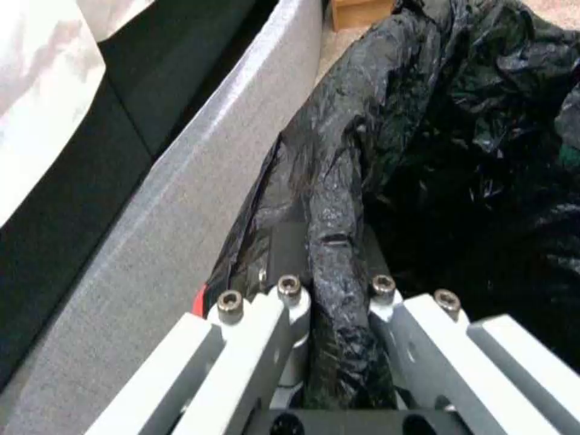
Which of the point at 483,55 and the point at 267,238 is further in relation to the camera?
the point at 483,55

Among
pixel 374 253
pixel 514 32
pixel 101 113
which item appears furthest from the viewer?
pixel 101 113

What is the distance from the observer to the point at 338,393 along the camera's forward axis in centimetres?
8.5

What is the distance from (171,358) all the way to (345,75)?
0.346 ft

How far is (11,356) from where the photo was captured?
0.270m

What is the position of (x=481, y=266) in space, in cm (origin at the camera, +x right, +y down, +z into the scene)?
(13.2, 2.5, 20.0)

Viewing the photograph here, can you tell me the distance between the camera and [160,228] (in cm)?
39.3

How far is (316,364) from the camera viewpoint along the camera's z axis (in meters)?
0.090

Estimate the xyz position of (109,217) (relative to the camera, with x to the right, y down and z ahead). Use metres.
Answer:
(-0.215, 0.000, 0.350)

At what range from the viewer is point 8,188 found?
21.7 centimetres

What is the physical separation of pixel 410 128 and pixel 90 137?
332mm

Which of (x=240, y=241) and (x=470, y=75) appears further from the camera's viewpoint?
(x=470, y=75)

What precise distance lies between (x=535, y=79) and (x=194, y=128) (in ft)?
1.318

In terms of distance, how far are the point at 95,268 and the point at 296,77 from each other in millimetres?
480

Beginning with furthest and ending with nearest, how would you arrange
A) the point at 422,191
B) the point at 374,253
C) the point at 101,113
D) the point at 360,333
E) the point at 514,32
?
the point at 101,113 → the point at 422,191 → the point at 514,32 → the point at 374,253 → the point at 360,333

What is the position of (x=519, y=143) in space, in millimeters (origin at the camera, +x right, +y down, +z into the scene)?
(133, -32, 168)

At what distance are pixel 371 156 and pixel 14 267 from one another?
318 millimetres

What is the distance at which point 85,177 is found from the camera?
1.043 ft

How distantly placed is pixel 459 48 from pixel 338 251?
11.5 centimetres

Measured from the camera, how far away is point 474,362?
64 mm

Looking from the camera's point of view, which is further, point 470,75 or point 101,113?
point 101,113

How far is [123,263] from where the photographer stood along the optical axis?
35.6cm

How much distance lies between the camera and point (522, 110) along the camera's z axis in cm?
16.0
